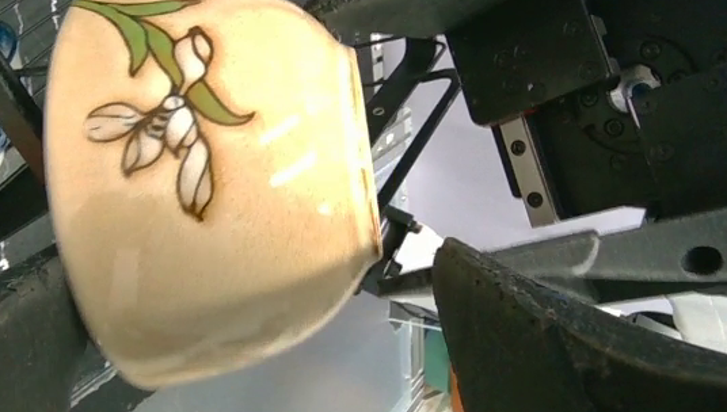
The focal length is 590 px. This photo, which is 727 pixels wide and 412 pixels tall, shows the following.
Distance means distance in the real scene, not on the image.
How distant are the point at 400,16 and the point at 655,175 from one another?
9.1 centimetres

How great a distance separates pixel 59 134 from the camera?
10.6cm

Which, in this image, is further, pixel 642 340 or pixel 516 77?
pixel 516 77

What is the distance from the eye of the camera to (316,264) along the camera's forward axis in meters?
0.125

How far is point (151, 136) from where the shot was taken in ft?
0.365

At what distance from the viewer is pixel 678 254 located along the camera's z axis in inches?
6.38

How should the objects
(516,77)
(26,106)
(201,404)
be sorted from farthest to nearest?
(201,404) → (516,77) → (26,106)

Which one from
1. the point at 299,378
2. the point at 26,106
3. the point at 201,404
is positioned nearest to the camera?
the point at 26,106

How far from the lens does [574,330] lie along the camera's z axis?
93mm

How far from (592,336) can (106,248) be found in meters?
0.084

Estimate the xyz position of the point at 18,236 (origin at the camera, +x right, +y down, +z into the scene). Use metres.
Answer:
(-0.238, 0.022, 0.375)

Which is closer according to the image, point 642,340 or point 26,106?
point 642,340

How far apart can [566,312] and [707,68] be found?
5.23 inches

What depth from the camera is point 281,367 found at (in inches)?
27.58

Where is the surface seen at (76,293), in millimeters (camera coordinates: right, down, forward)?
(-57, 18, 110)

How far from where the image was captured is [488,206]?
84.8 cm

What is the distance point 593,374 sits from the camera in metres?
0.082

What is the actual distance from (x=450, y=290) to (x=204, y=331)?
5.7 centimetres

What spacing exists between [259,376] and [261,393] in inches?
0.90

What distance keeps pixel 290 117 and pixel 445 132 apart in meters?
0.723

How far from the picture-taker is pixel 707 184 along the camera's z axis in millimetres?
184

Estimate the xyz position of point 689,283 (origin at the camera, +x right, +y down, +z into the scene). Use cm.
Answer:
(8.7, 2.1, 17.5)

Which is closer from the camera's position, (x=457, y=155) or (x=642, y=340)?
(x=642, y=340)
